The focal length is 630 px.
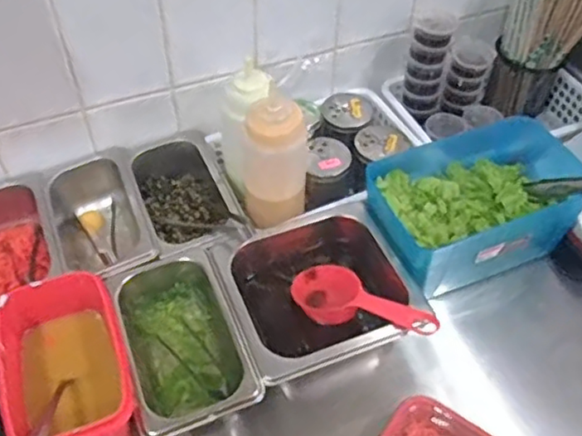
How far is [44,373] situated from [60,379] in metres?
0.019

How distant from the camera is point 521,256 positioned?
2.169 feet

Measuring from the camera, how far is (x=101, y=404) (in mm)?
573

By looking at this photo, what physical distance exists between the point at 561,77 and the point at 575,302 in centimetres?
31.5

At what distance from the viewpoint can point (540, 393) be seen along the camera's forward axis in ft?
2.057

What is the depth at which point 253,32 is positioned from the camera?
0.691 meters

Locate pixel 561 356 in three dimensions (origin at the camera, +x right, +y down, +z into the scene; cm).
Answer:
(26.9, 13.7, 65.1)

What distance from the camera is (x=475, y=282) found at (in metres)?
0.663

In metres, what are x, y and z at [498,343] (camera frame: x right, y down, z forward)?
(0.208, 0.126, 0.653)

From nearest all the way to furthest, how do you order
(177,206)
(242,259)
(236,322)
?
(236,322) < (242,259) < (177,206)

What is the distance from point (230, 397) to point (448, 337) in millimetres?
241

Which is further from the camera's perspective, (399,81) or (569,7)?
(399,81)

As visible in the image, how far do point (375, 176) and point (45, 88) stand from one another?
35.7 cm

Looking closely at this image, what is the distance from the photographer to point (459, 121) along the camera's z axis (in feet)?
2.603

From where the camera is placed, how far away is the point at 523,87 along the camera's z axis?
81.4cm

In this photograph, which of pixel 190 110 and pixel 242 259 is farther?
pixel 190 110

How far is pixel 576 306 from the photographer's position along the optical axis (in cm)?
68.7

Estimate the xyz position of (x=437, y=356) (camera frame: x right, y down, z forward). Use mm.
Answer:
(150, 142, 665)

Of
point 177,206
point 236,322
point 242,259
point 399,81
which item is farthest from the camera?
point 399,81

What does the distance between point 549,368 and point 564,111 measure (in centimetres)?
37.5

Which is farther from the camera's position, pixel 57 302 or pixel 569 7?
pixel 569 7

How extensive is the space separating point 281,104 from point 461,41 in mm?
296

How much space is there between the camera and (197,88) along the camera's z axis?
72.4 cm
